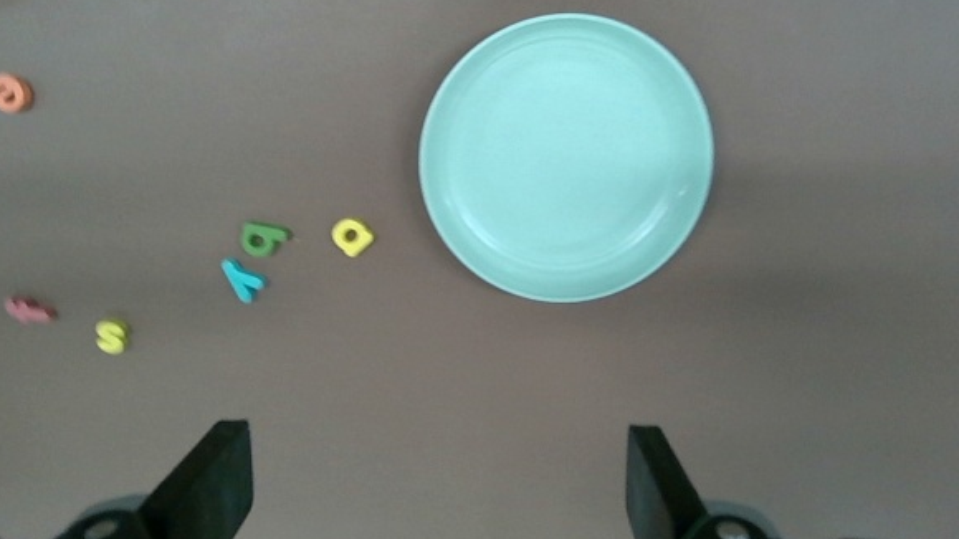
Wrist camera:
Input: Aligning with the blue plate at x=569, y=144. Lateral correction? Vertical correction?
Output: You'd go 7.2 centimetres right and 6.9 centimetres up.
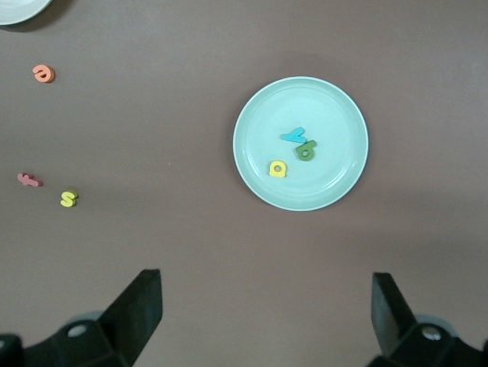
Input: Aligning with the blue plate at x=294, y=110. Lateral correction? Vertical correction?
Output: You'd go 1.6 centimetres right and 7.4 centimetres up.
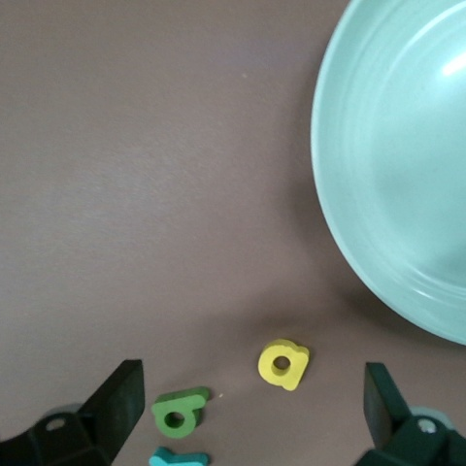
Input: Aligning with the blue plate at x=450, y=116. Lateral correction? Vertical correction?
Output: You'd go 9.3 centimetres right and 11.5 centimetres up.
